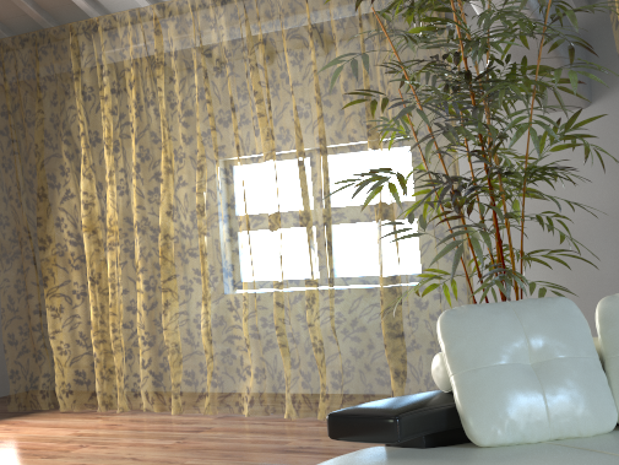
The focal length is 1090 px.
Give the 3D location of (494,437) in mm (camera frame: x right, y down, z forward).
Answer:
(533, 589, 3246)

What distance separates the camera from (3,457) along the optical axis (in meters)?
5.74

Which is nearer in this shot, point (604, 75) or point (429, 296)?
point (604, 75)

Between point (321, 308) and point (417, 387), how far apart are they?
1691 millimetres

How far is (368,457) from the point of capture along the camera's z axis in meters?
3.26

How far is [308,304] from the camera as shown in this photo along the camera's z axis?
66.7 ft

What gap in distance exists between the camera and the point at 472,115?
4.35 metres

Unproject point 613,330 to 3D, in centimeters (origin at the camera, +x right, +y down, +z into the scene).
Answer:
(94, 30, 347)

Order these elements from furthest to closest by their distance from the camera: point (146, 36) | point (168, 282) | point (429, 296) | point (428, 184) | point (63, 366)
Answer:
point (63, 366) > point (168, 282) > point (146, 36) > point (429, 296) > point (428, 184)

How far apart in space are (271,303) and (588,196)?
904 cm

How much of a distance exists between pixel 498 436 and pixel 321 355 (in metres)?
17.0

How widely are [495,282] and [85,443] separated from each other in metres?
2.76

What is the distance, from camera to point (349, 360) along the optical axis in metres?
14.2

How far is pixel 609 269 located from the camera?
6.33 metres

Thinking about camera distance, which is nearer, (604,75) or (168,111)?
(604,75)

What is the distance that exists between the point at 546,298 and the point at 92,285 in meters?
22.4

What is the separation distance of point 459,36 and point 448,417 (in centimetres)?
177

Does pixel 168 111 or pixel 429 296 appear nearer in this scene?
pixel 429 296

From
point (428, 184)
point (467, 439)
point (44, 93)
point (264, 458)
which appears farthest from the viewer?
point (44, 93)

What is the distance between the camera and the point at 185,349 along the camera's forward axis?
15.9m

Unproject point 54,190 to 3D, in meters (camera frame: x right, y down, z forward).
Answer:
(-4.07, -0.66, 17.12)

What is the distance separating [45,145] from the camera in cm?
1753

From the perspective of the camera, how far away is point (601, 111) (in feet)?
20.7
